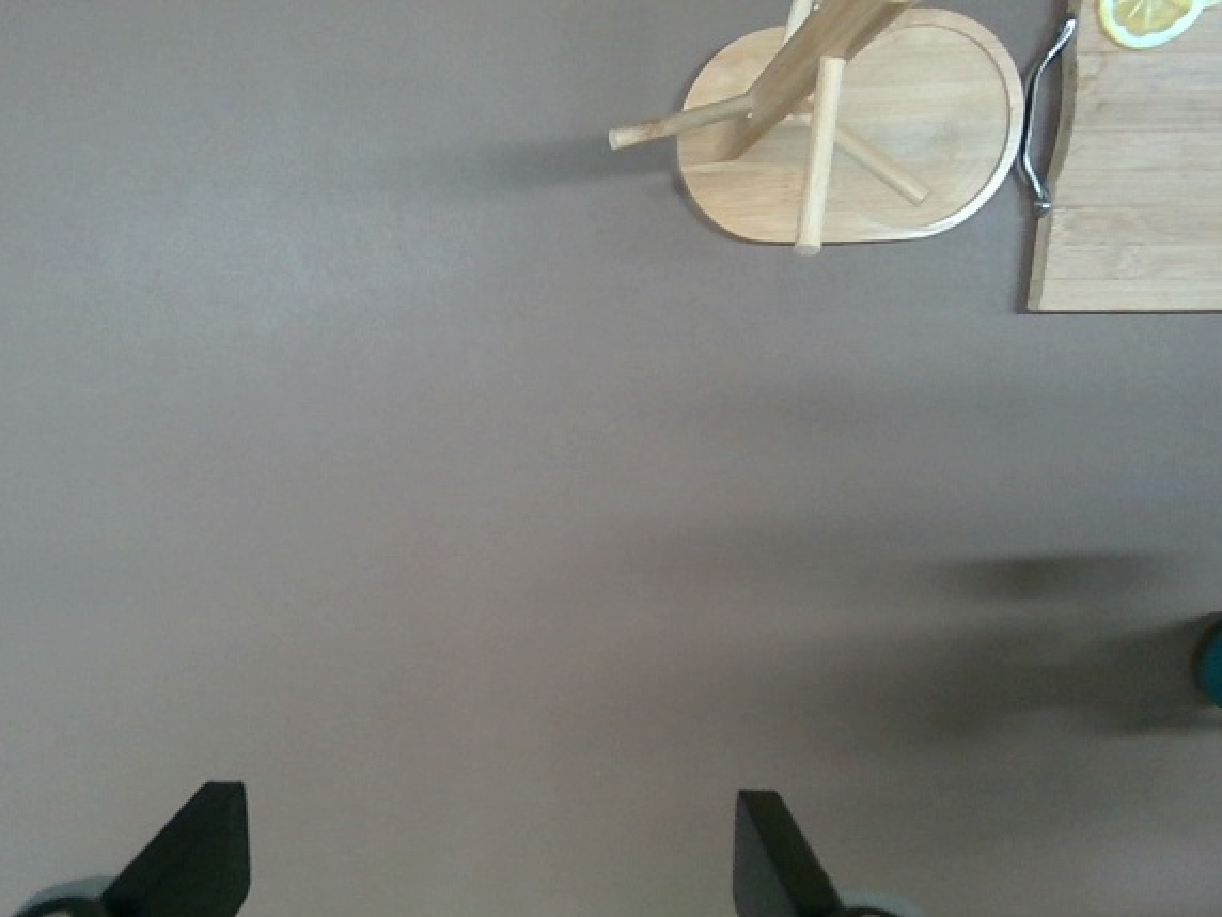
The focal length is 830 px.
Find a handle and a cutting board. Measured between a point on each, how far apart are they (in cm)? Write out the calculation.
Handle: at (1043, 191), depth ≈ 53.6 cm
Cutting board: at (1129, 240), depth ≈ 53.6 cm
Difference across the image ≈ 6.5 cm
Depth difference = 53.6 - 53.6 = 0.0 cm
Total distance = √(difference across the image² + depth difference²) = √(6.5² + 0.0²) = 6.5 cm
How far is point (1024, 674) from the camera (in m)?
0.63
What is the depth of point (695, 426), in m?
0.59
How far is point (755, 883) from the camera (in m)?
0.14
